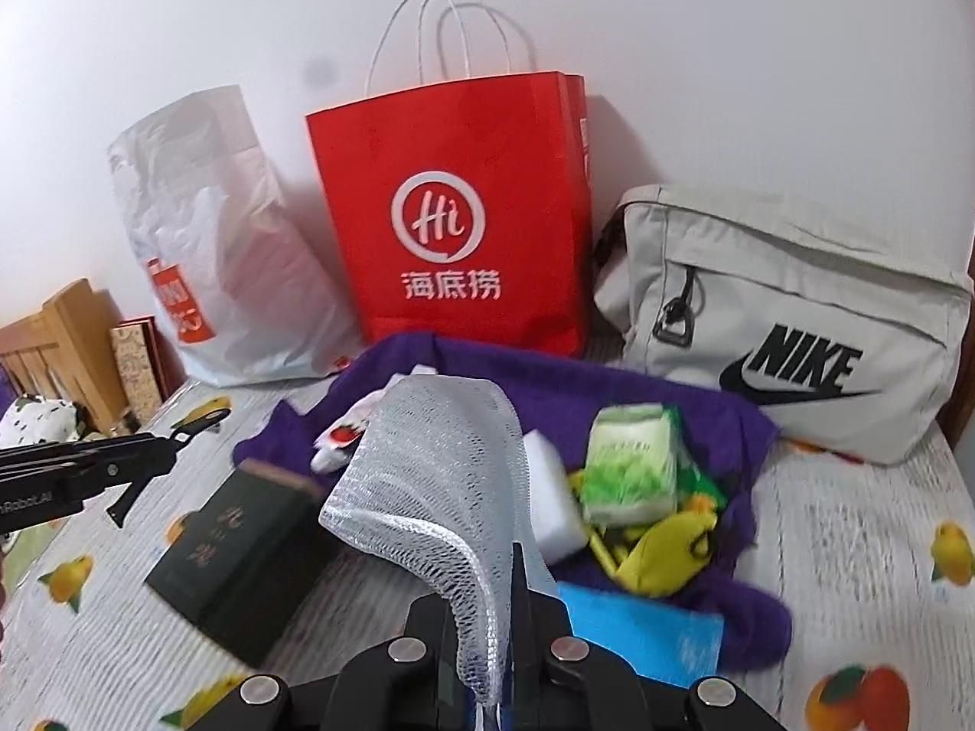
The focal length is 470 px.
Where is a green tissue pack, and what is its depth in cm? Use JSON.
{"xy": [628, 487], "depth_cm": 25.6}
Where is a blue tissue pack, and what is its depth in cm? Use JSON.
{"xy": [670, 645], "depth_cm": 18.3}
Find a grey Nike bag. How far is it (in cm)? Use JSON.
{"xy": [768, 300], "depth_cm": 29.6}
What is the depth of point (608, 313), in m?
0.399
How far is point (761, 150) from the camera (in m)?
0.342
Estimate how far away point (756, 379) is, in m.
0.320
